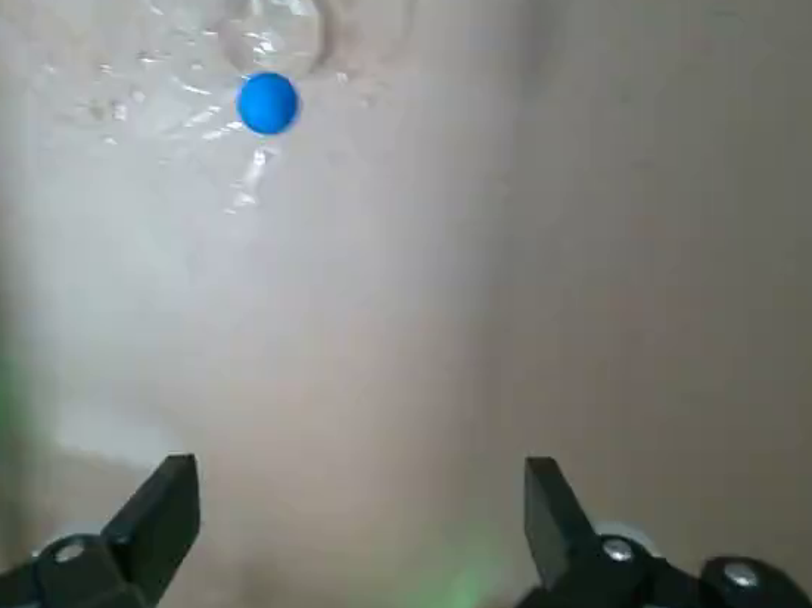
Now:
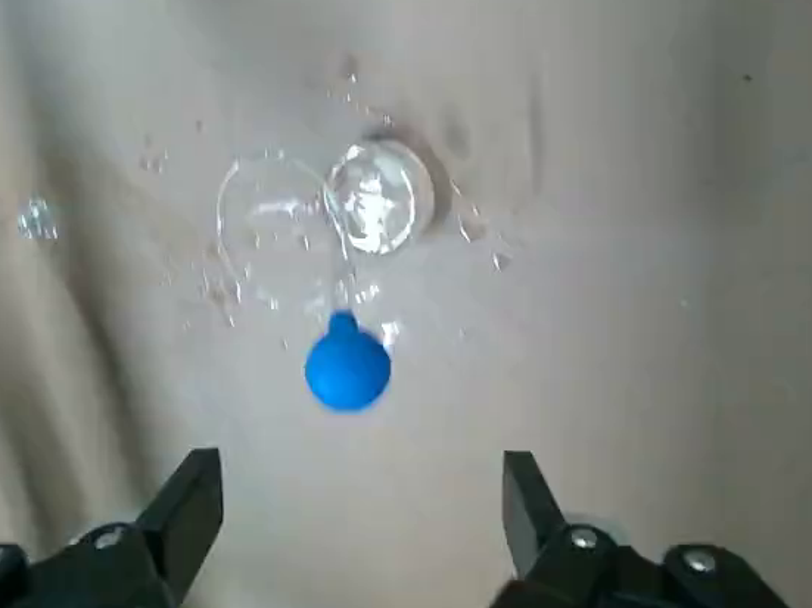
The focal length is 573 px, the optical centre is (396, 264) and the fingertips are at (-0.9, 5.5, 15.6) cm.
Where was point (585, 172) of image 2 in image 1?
[443, 36]
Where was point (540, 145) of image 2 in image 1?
[412, 8]
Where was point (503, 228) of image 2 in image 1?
[375, 74]
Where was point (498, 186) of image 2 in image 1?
[376, 37]
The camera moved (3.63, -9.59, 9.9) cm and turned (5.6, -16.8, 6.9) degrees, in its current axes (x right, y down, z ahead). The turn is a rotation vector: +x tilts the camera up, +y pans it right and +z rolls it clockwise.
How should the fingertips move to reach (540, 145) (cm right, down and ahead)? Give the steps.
Same point in image 1: (412, 8)
Lens distortion: small
With the camera's turn undone = (412, 8) rotated by (-5.6, 16.8, -6.9) degrees = (554, 53)
Disparity in y = 53 - 145 = -92 px
Pixels from centre = 53 - 264 = -211 px
Depth = (focal length * move down - pixels from centre * move ahead) / disparity = (573 * (-9.59) - (-211) * 9.9) / (-92) = (-5495.07 - (-2088.9)) / (-92) = -3406.17 / (-92) = 37.0 cm
Right of the camera = (x - centre x) * depth / focal length = (540 - 396) * 37.0 / 573 = 9.3 cm
Down from the camera = (y - centre y) * depth / focal length = (145 - 264) * 37.0 / 573 = -7.7 cm
Offset = (right, down, depth) - fingertips = (9.3, -7.7, 37.0) - (-0.9, 5.5, 15.6) = (10.2, -13.2, 21.4) cm
Between the fingers? no
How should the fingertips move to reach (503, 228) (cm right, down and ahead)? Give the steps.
Same point in image 1: (375, 74)
Lens distortion: small
With the camera's turn undone = (375, 74) rotated by (-5.6, 16.8, -6.9) degrees = (524, 124)
Disparity in y = 124 - 228 = -104 px
Pixels from centre = 124 - 264 = -140 px
Depth = (focal length * move down - pixels from centre * move ahead) / disparity = (573 * (-9.59) - (-140) * 9.9) / (-104) = (-5495.07 - (-1386)) / (-104) = -4109.07 / (-104) = 39.5 cm
Right of the camera = (x - centre x) * depth / focal length = (503 - 396) * 39.5 / 573 = 7.4 cm
Down from the camera = (y - centre y) * depth / focal length = (228 - 264) * 39.5 / 573 = -2.5 cm
Offset = (right, down, depth) - fingertips = (7.4, -2.5, 39.5) - (-0.9, 5.5, 15.6) = (8.3, -8.0, 23.9) cm
Between the fingers? no
